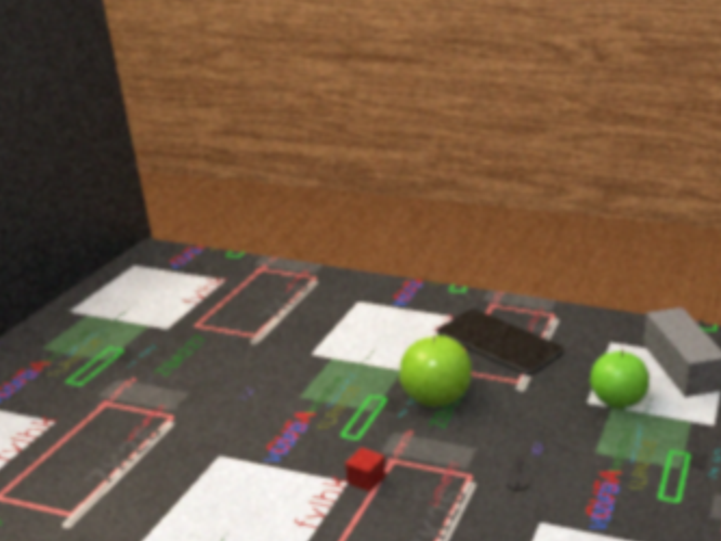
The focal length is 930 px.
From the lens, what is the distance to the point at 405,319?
120.2cm

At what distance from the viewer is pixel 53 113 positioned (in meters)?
1.268

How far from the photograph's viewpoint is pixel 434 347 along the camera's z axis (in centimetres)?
100.0

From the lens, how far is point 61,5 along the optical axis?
1260 mm

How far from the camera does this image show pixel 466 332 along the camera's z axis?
3.763 ft

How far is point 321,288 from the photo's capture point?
4.231ft

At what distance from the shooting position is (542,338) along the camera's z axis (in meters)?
1.120
